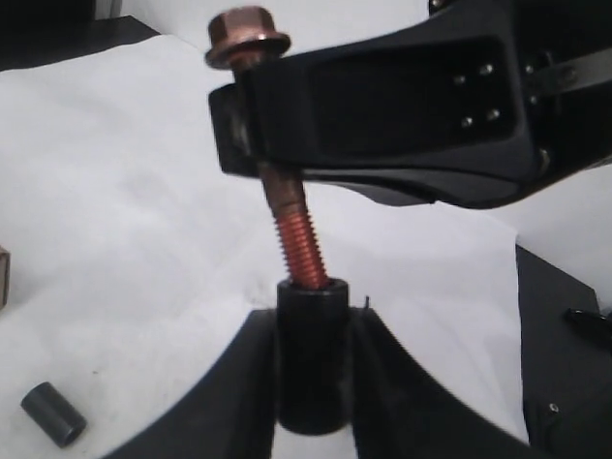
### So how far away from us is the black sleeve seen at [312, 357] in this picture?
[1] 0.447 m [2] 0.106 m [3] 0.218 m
[2] 0.106 m

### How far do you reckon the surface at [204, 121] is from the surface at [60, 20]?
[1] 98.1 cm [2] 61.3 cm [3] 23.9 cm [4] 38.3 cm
[3] 23.9 cm

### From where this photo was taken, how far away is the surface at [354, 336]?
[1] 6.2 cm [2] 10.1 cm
[2] 10.1 cm

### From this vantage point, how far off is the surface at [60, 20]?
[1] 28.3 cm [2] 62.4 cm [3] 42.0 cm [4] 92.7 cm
[2] 62.4 cm

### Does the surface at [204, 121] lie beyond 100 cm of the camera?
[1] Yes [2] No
[2] No

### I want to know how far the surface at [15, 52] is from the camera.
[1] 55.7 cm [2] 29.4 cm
[1] 55.7 cm

